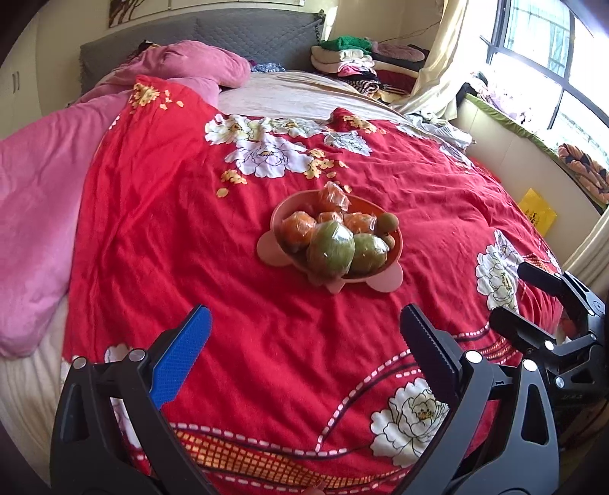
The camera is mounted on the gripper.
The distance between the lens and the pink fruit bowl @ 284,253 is 24.7 cm.
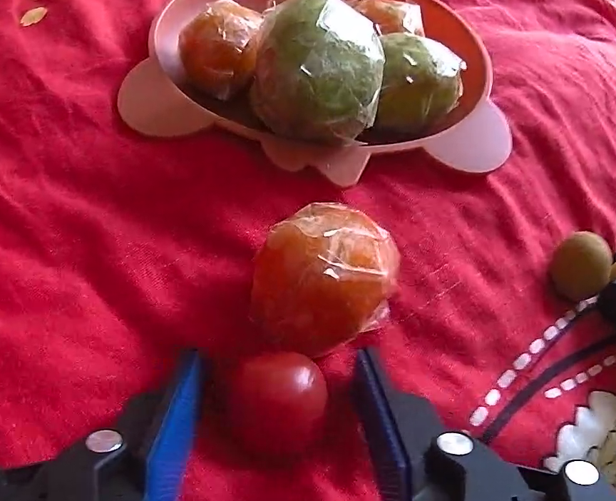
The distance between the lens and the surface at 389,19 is 17.9 cm.
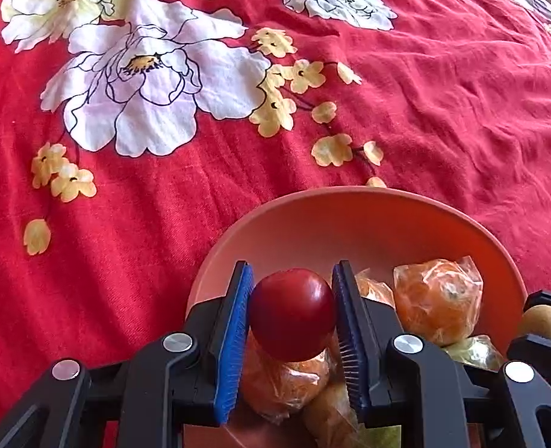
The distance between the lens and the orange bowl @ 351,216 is 16.8 cm.
